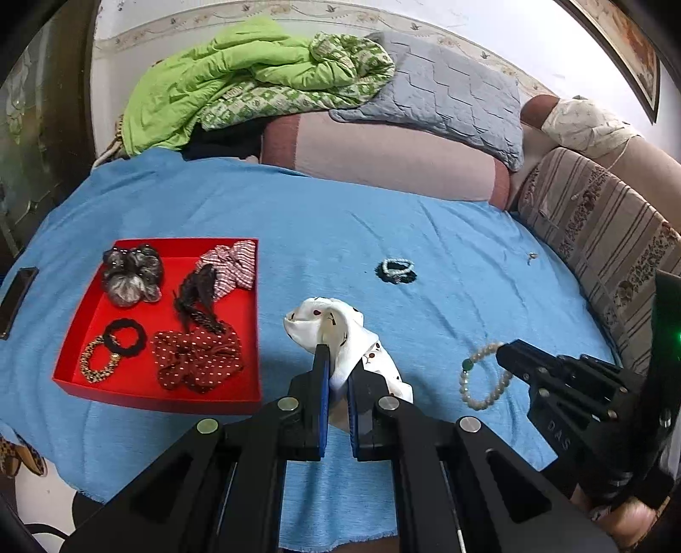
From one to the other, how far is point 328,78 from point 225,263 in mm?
554

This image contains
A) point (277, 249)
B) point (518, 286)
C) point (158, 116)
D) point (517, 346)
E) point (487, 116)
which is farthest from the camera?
point (487, 116)

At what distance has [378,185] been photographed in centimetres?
69.4

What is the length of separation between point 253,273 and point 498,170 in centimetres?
82.8

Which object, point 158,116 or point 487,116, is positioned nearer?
point 158,116

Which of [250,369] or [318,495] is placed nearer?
[318,495]

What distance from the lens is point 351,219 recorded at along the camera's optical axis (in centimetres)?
50.2

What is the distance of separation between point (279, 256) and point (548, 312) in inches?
20.66

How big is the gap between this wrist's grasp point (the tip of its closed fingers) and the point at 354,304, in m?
0.21

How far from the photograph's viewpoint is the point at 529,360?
0.14 meters

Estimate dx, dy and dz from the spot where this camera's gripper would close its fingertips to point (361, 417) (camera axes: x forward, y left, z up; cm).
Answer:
(-5.5, -0.7, -0.8)

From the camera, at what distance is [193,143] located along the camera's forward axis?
1.925 feet

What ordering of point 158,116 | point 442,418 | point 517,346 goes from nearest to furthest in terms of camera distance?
1. point 517,346
2. point 442,418
3. point 158,116

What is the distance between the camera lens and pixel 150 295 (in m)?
0.26

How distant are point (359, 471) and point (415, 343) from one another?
172mm

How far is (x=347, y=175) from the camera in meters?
0.67

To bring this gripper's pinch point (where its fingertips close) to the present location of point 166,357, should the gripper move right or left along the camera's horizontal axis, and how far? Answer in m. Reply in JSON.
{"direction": "left", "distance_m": 0.156}

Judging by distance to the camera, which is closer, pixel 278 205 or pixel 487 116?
pixel 278 205

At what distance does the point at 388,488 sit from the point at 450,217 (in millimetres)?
601

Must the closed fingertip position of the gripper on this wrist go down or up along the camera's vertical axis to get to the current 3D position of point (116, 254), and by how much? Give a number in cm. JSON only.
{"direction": "up", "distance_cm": 7.3}

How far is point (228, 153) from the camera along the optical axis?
623 mm

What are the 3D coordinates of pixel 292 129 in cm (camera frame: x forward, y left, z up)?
(59.7, 12.2, 40.9)

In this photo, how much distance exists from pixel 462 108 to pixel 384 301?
67.9cm

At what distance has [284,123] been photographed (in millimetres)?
594

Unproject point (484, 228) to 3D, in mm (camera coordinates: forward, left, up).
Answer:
(595, -378, 145)

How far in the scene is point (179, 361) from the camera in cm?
19.1

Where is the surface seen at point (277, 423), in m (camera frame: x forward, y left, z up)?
(0.070, 0.019, -0.042)
